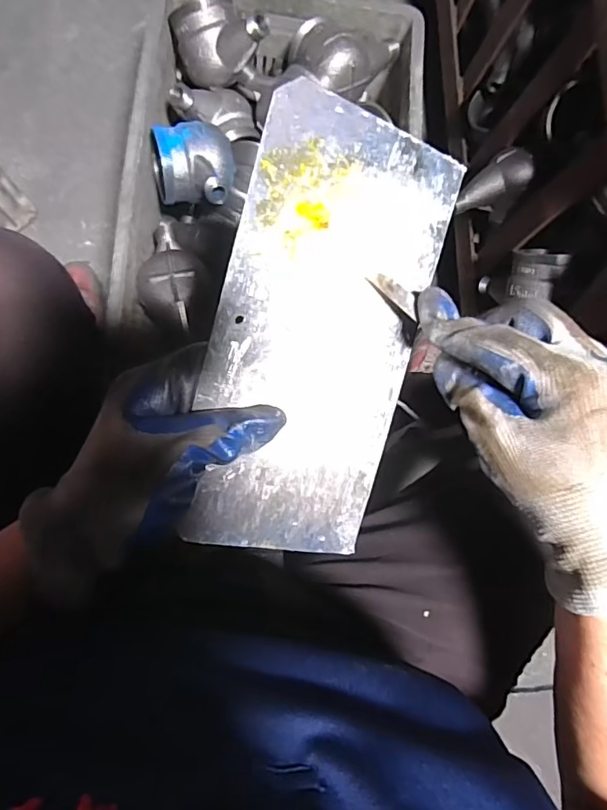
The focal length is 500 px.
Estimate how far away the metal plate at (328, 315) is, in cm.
27.2
